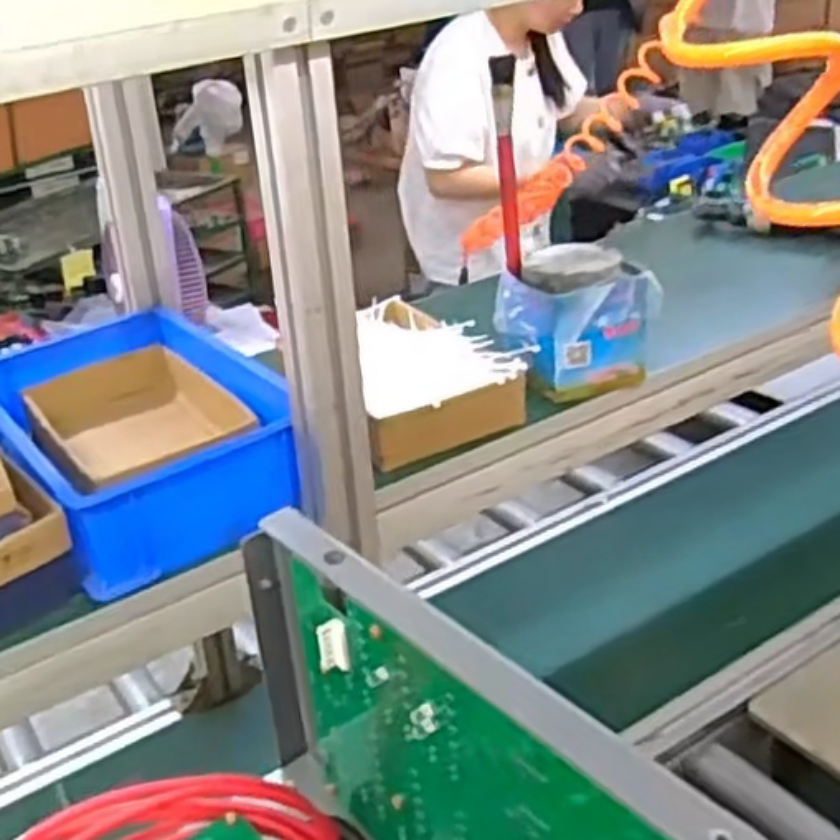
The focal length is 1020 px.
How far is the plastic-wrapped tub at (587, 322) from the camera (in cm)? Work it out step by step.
Opposite edges: (493, 314), (659, 314)
Real size: about 14.6 cm
Size in the image = 659 - 493 = 166 px
Depth = focal length * real size / size in the image = 1020 * 14.6 / 166 = 89.7 cm
